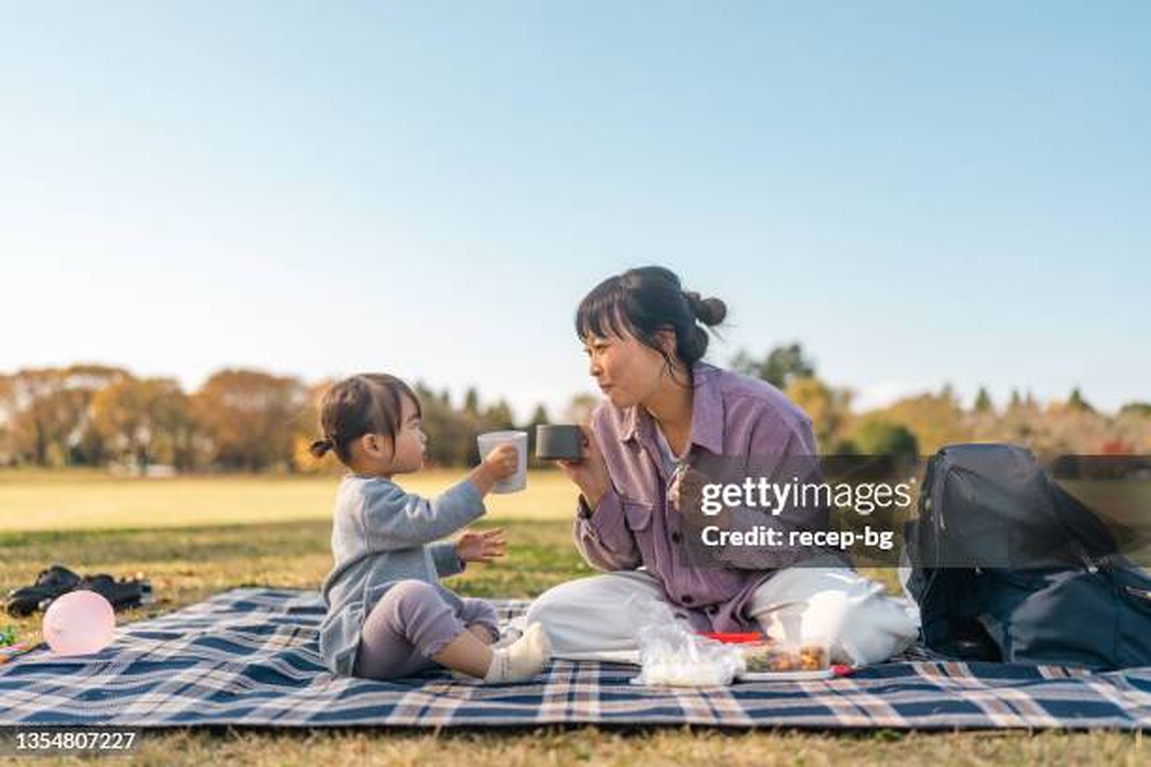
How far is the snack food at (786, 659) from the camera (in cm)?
403.1
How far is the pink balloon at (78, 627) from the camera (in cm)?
451.2
